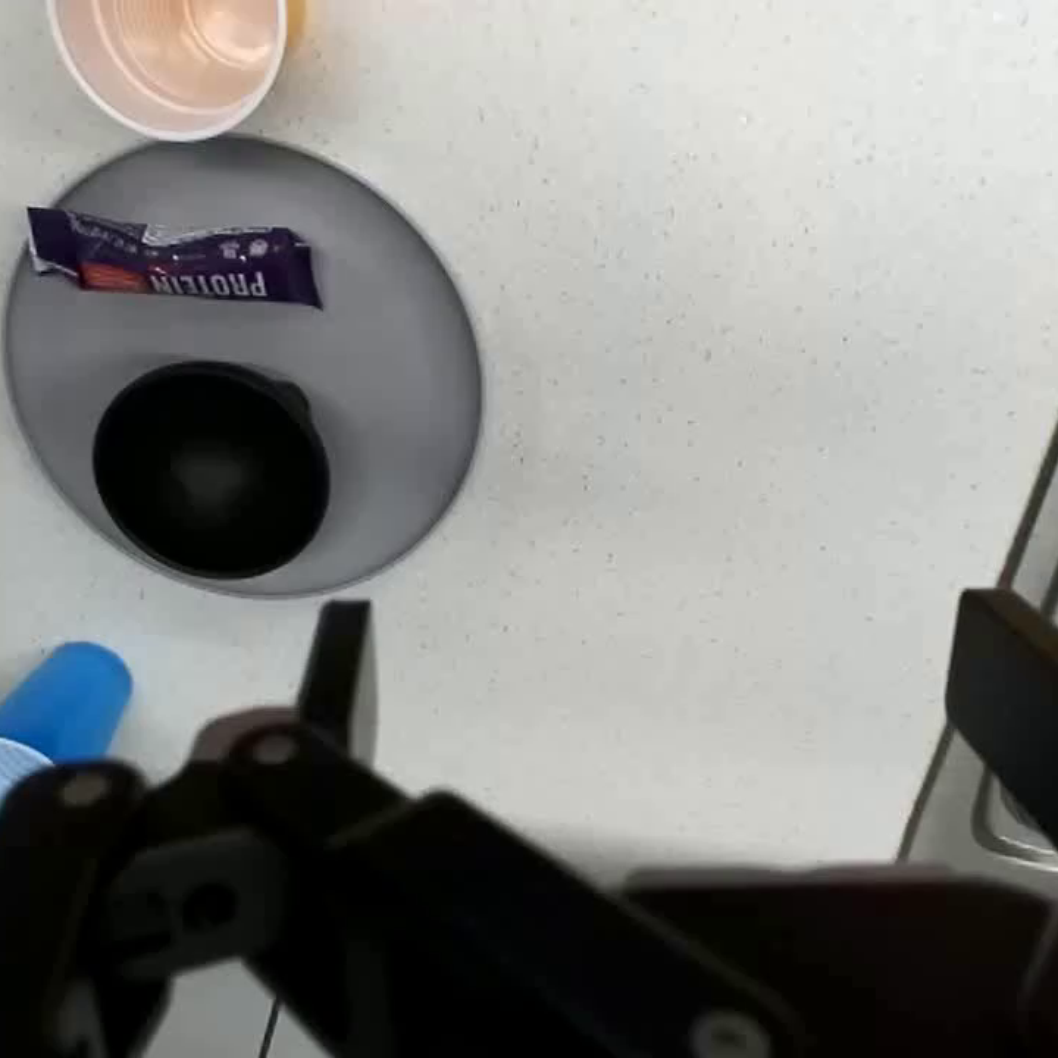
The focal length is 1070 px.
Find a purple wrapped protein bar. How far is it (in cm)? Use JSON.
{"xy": [181, 265], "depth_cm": 53.9}
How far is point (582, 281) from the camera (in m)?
0.56
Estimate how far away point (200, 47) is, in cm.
52.1
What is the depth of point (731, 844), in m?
0.72
